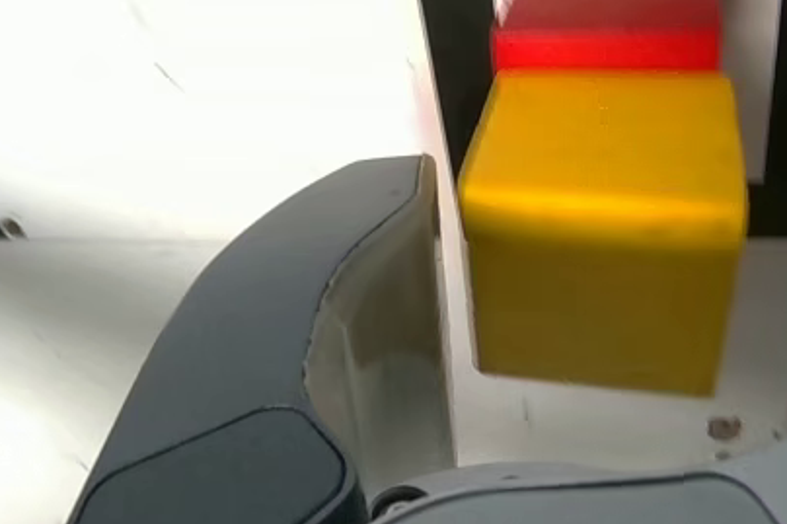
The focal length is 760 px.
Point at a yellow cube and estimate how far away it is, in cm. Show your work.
Pixel: (600, 176)
Edges: (465, 227), (743, 235)
Apparent span = sqrt((743 - 465)^2 + (235 - 227)^2) = 278 px
Real span: about 3.9 cm
Distance = focal length * real span / apparent span = 760 * 3.9 / 278 = 10.7 cm
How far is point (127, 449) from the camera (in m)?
0.074
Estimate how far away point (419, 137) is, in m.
0.205
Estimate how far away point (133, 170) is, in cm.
23.7
